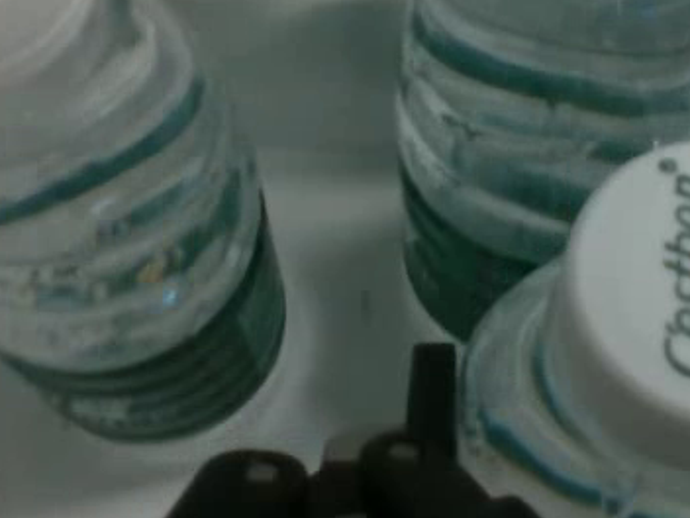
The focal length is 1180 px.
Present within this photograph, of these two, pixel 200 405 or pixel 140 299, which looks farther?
pixel 200 405

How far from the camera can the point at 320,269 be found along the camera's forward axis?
1.055 ft

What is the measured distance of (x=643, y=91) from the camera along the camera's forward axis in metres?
0.178

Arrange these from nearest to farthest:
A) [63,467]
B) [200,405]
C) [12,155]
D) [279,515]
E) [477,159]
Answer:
[279,515] < [12,155] < [477,159] < [200,405] < [63,467]

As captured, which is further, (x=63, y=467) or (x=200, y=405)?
(x=63, y=467)

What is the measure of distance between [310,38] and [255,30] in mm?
13

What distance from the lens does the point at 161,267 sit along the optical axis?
0.201 meters

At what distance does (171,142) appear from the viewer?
0.601 ft

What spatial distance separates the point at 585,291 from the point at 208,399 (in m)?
0.140

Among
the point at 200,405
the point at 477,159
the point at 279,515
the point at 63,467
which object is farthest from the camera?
the point at 63,467

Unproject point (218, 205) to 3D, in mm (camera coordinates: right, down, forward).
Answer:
(-22, -9, 204)

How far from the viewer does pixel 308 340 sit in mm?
314

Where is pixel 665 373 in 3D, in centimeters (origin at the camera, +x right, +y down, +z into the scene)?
(3.4, 1.2, 12.5)

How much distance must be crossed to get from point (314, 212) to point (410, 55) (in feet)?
0.447

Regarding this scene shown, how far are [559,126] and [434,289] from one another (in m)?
0.078

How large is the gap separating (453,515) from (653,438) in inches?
1.10

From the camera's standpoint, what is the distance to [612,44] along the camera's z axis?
0.169m

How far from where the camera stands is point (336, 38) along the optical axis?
11.35 inches

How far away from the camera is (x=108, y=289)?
0.198 metres

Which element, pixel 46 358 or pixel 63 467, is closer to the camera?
pixel 46 358

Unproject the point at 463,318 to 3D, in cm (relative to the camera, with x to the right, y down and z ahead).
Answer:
(2.5, 1.3, 25.4)

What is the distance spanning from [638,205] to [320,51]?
6.71 inches

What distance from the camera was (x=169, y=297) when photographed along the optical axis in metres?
0.210
